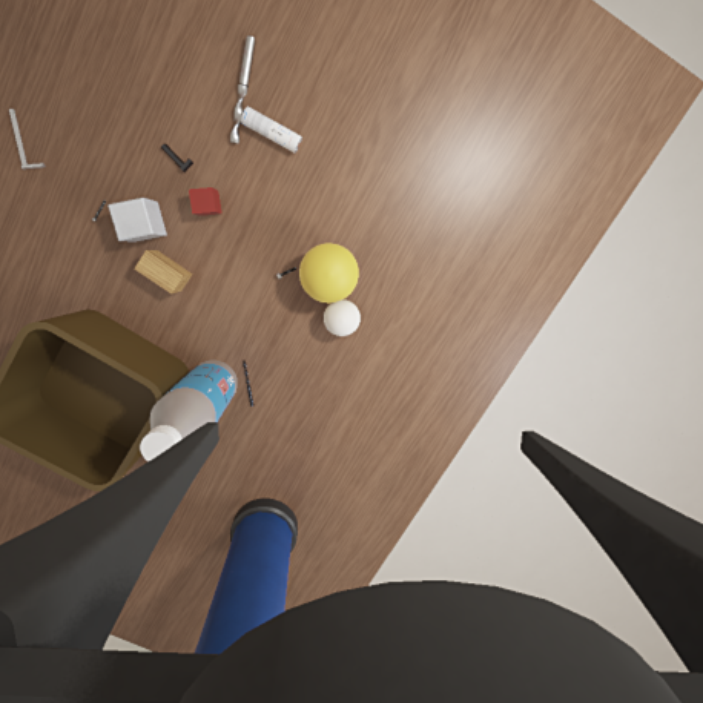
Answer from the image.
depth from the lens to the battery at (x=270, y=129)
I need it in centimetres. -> 37.9 cm
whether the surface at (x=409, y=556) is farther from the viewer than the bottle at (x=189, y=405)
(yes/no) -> Yes
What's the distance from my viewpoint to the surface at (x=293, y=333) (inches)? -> 18.1 in
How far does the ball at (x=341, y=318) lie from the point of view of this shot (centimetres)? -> 41.6 cm
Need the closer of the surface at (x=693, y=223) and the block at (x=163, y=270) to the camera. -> The block at (x=163, y=270)
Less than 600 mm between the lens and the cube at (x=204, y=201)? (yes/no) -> Yes
